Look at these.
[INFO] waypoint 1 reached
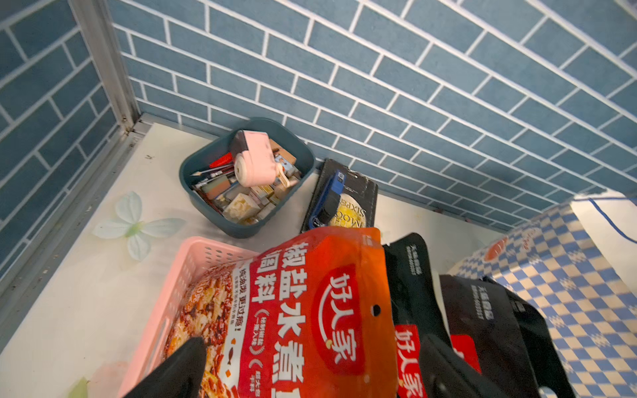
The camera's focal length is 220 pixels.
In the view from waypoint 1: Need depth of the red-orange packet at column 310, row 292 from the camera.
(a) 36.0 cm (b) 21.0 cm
b
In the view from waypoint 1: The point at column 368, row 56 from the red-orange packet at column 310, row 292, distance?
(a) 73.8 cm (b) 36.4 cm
b
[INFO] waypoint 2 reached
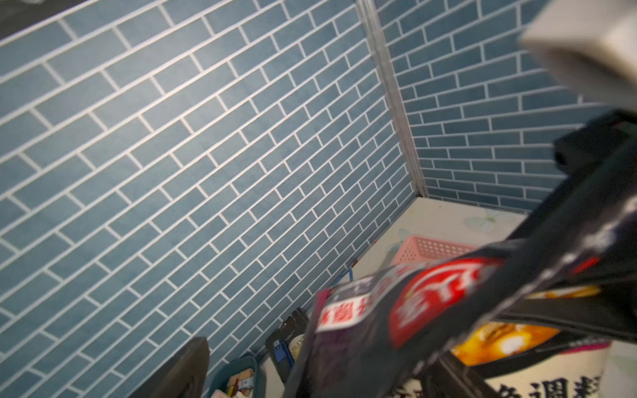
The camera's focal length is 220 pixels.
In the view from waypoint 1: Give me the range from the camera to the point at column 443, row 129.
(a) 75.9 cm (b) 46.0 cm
b
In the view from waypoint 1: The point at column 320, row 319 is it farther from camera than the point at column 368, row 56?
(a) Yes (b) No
b
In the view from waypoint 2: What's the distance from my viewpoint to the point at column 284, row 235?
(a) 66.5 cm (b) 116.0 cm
a
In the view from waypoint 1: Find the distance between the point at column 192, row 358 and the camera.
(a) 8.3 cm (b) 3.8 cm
a
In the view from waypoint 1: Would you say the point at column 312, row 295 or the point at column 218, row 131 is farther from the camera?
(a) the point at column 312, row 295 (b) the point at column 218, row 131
b
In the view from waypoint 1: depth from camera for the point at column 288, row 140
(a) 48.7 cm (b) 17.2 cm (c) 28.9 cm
a
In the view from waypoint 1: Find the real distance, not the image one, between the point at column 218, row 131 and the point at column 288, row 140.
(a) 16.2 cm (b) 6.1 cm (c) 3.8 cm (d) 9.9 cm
a
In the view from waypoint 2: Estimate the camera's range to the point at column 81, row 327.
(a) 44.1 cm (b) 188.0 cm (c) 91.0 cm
a
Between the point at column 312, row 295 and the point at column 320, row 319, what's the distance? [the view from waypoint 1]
2.1 cm
